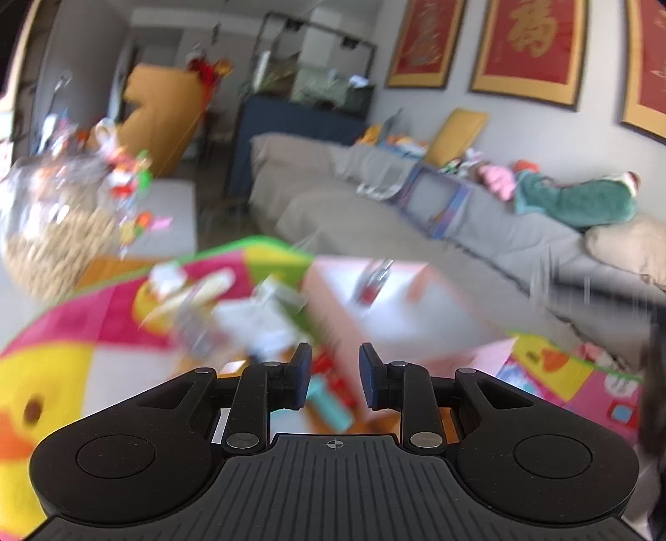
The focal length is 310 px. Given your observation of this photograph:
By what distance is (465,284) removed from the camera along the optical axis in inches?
32.64

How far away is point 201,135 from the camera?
3398 millimetres

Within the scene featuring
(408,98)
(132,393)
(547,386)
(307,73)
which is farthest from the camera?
(307,73)

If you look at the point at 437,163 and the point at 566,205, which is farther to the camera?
the point at 437,163

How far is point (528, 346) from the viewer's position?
49.8cm

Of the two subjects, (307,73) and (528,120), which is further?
(307,73)

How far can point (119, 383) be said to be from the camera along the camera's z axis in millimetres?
211

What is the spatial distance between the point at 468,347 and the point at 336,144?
217.2 centimetres

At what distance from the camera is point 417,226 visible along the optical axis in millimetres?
1373

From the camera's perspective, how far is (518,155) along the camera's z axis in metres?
1.210

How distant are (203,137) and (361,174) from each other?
2.557 metres

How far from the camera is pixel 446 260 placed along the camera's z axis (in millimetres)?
980

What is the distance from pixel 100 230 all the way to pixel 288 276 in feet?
1.223

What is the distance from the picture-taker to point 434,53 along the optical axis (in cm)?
163.8

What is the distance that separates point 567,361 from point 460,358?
1.216ft

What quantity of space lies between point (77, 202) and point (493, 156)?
1643mm

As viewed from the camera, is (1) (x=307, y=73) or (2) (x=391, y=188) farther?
(1) (x=307, y=73)

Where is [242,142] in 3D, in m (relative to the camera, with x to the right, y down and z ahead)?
(-0.652, -0.942, 2.021)

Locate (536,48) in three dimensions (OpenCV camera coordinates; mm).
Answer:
(1009, -1124, 982)

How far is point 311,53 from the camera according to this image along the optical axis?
3052mm

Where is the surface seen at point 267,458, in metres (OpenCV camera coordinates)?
(-0.013, 0.037, 0.054)

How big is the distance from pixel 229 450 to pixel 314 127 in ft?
7.776

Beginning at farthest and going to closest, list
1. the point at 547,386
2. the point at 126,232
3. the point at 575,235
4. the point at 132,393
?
the point at 575,235 → the point at 126,232 → the point at 547,386 → the point at 132,393
